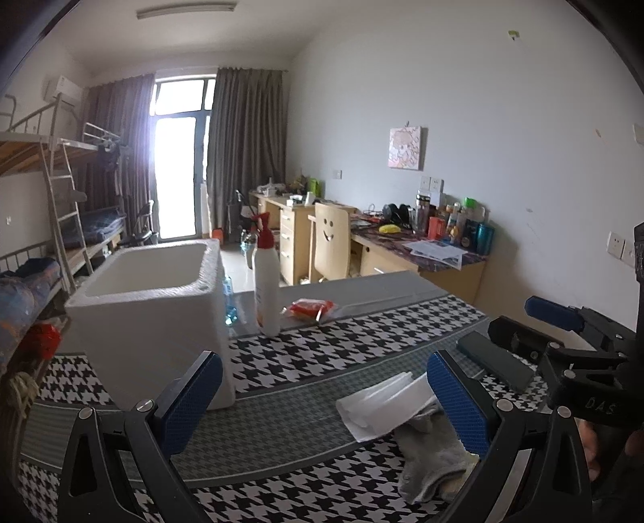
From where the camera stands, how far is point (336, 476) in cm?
19.1

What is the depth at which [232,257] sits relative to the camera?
2856 millimetres

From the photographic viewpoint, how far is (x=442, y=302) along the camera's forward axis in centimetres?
56.0

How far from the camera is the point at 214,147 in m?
2.96

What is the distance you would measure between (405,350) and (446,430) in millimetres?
174

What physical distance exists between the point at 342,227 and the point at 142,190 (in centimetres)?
321.3

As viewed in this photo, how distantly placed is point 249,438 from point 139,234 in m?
3.11

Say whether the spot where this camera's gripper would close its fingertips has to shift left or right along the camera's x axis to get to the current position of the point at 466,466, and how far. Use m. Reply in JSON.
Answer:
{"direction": "right", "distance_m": 0.142}

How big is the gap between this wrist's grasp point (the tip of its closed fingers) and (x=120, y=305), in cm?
18.2

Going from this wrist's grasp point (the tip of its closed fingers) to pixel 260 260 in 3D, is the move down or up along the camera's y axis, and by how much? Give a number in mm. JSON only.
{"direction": "up", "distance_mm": 64}

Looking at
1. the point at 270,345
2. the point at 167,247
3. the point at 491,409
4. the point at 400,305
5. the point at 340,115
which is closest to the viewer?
the point at 491,409

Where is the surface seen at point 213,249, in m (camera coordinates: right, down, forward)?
(-0.144, -0.040, 0.299)

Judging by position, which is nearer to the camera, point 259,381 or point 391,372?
point 259,381

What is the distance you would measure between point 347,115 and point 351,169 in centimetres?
55.3

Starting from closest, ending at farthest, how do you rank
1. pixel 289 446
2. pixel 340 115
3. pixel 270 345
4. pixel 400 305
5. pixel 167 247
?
pixel 289 446 → pixel 167 247 → pixel 270 345 → pixel 400 305 → pixel 340 115

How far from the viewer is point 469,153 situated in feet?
3.37

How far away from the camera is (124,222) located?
2523 mm

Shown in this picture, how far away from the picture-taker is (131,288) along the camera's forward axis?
28.2cm

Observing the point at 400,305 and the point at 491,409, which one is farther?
the point at 400,305

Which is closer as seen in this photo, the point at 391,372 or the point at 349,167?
the point at 391,372

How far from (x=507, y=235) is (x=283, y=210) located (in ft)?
5.61

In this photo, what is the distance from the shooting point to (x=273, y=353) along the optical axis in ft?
1.20

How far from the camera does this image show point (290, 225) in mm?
1953

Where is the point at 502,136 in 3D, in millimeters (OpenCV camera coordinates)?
(879, -703, 823)

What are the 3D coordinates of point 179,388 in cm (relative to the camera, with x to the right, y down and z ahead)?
(-5.3, 4.0, 7.3)

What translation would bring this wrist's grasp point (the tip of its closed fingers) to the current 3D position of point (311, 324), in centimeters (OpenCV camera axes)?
(-2.2, 4.5, 31.7)

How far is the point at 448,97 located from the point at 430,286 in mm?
1228
